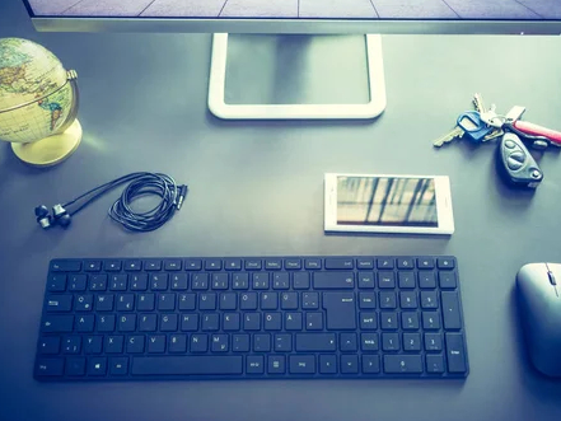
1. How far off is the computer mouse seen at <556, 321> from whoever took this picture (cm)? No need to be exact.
around 60 centimeters
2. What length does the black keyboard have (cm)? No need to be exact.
around 38 centimeters
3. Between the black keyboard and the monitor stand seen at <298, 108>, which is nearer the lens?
the black keyboard
